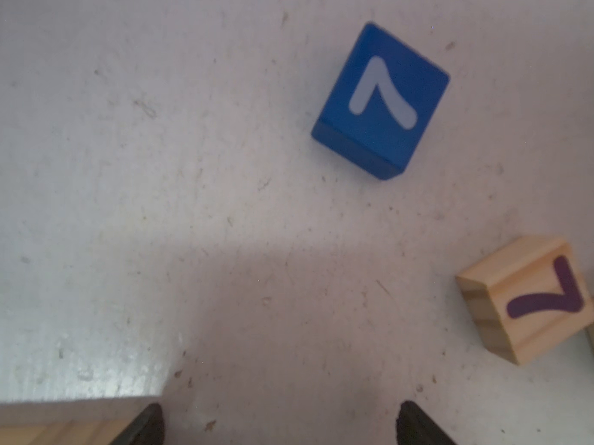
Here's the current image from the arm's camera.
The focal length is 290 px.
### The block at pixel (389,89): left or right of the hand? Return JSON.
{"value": "right"}

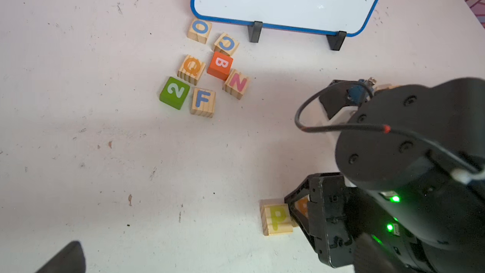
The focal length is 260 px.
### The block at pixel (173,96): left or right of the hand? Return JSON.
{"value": "left"}

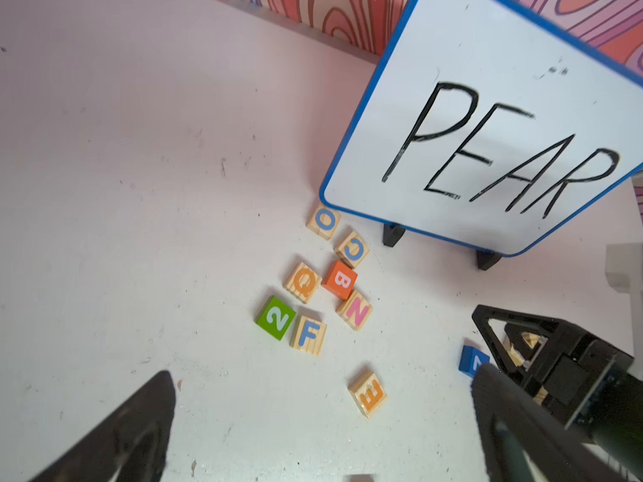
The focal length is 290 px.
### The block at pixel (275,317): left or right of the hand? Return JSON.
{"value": "left"}

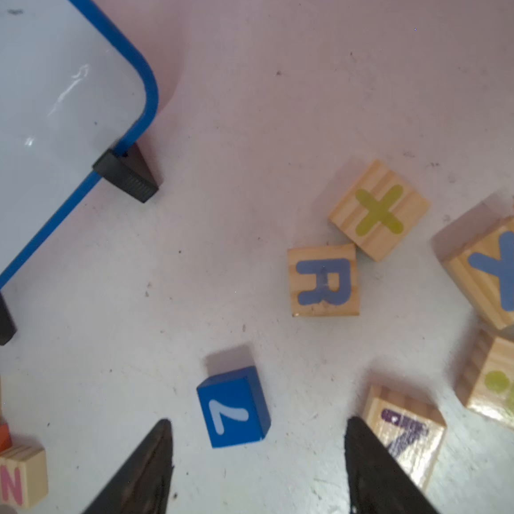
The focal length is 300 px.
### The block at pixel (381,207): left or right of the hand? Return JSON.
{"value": "right"}

